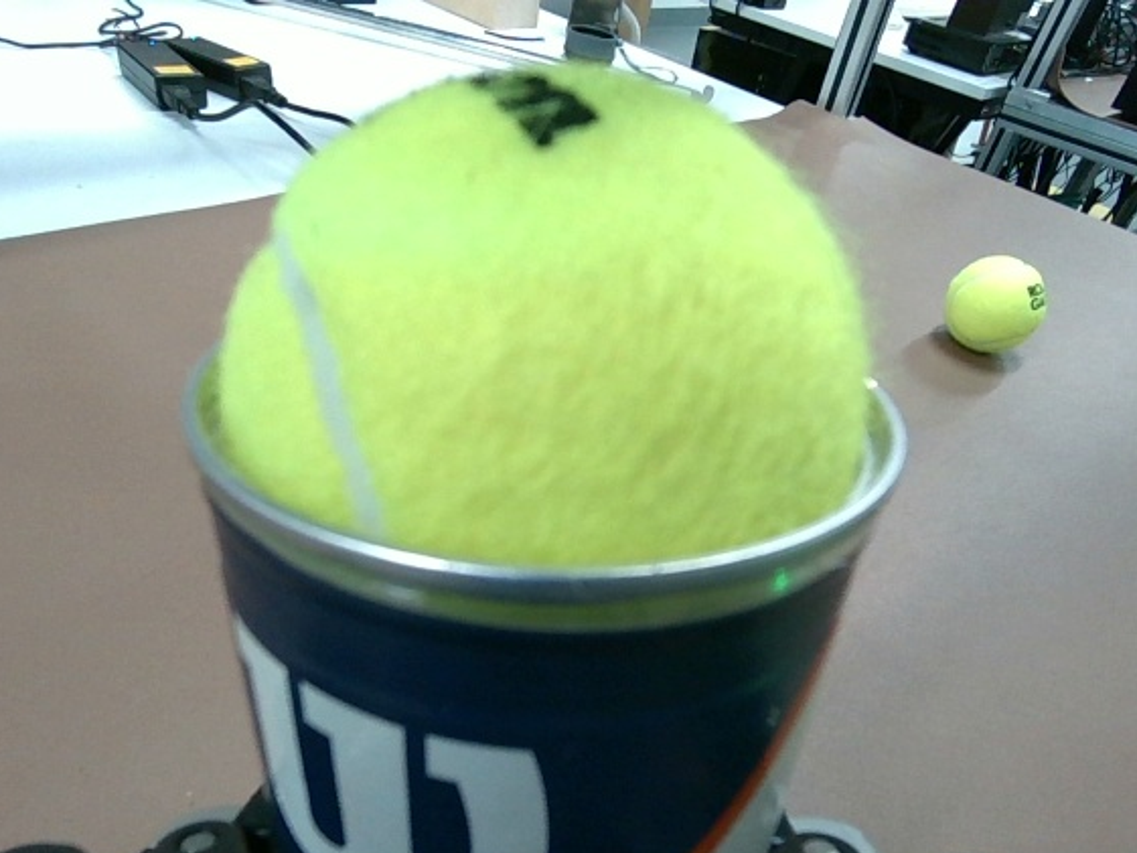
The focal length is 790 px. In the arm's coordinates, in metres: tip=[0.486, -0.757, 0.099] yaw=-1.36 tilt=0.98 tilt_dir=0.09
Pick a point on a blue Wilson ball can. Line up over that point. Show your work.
Blue Wilson ball can: pixel (525, 764)
Spot straight below the gripper: (526, 792)
Offset right in the picture ≈ -0.009 m
Offset up in the picture ≈ -0.047 m, ignoring height (the point only appears above the landing spot because of the viewpoint)
Picture right, in the arm's axes = (cos(yaw), sin(yaw)) = (cos(-1.36), sin(-1.36)) = (0.209, -0.978)
Picture up, in the arm's axes = (-sin(yaw), cos(yaw)) = (0.978, 0.209)
Move = offset right × picture right + offset up × picture up = -0.009 × (0.209, -0.978) + (-0.047) × (0.978, 0.209) = (-0.048, -0.001) m
Target = tip + move = (0.486, -0.757) + (-0.048, -0.001) = (0.438, -0.758) m
Distance to move = √((-0.048)² + (-0.001)²) = 0.048 m
Lined up to begin with (within 0.02 m)? 0.048 ≥ 0.02, so no
